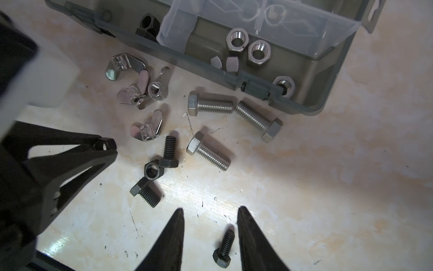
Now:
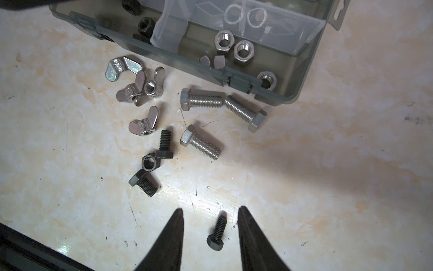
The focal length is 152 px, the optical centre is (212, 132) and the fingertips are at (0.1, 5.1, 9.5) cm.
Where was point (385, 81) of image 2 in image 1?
[414, 92]
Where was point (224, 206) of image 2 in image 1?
[231, 219]
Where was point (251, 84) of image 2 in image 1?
[270, 91]
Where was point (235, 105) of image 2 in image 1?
[248, 112]
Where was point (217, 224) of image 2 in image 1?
[224, 238]
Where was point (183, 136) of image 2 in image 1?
[190, 144]
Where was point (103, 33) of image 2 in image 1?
[103, 27]
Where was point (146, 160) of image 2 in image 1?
[149, 168]
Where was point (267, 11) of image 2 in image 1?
[288, 8]
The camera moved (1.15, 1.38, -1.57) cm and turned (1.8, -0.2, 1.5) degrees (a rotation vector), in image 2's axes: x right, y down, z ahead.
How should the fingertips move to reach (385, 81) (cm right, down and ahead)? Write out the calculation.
Match in image 1: (414, 92)
Lens distortion: small
With the camera's turn undone = (414, 92) rotated by (-1.8, 0.2, -1.5) degrees = (413, 92)
Shift in x = 413 - 385 = 28 px
Pixels from centre = 413 - 212 = 201 px
Depth = (focal length * move right - pixels from centre * move ahead) / shift = (152 * 1.15 - 201 * (-1.57)) / 28 = (174.8 - (-315.57)) / 28 = 490.37 / 28 = 17.5 cm
Right of the camera ~ 20.1 cm
Down from the camera ~ -5.4 cm
Offset = (right, down, depth) - fingertips = (20.1, -5.4, 17.5) - (0.1, 5.1, 9.5) = (20.0, -10.5, 8.0) cm
Would closing now pinch that exact spot? no
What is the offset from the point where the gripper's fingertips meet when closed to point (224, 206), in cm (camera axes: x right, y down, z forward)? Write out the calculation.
Match in image 1: (231, 219)
Lens distortion: small
With the camera's turn undone = (231, 219) rotated by (-1.8, 0.2, -1.5) degrees = (234, 225)
Shift in y = 225 - 206 = 19 px
Pixels from centre = 225 - 132 = 93 px
Depth = (focal length * move down - pixels from centre * move ahead) / shift = (152 * 1.38 - 93 * (-1.57)) / 19 = (209.76 - (-146.01)) / 19 = 355.77 / 19 = 18.7 cm
Right of the camera ~ 1.5 cm
Down from the camera ~ 8.5 cm
Offset = (right, down, depth) - fingertips = (1.5, 8.5, 18.7) - (0.1, 5.1, 9.5) = (1.4, 3.4, 9.2) cm
Would closing now pinch that exact spot? no
